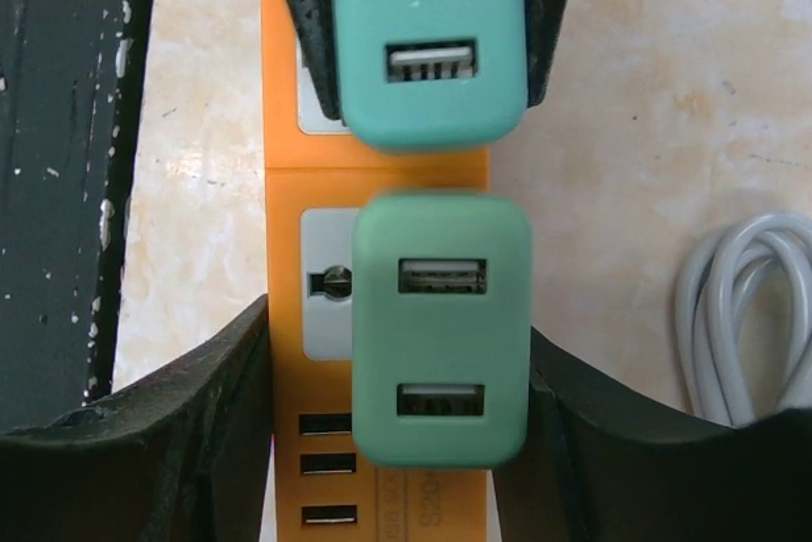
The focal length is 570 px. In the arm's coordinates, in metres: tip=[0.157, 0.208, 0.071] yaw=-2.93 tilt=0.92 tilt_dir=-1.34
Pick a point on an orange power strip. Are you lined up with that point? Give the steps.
Orange power strip: pixel (415, 505)
Spot straight below the gripper: (387, 307)
Error right in the picture ≈ 0.007 m
Error up in the picture ≈ -0.042 m
Picture right, in the arm's axes = (cos(yaw), sin(yaw)) = (cos(-2.93), sin(-2.93)) = (-0.978, -0.210)
Picture up, in the arm's axes = (-sin(yaw), cos(yaw)) = (0.210, -0.978)
Move = error right × picture right + error up × picture up = 0.007 × (-0.978, -0.210) + (-0.042) × (0.210, -0.978) = (-0.016, 0.040) m
New position = tip + move = (0.157, 0.208) + (-0.016, 0.040) = (0.141, 0.248) m
Distance to move = √((-0.016)² + 0.040²) = 0.043 m
Lined up (within 0.02 m)? 0.043 ≥ 0.02, so no
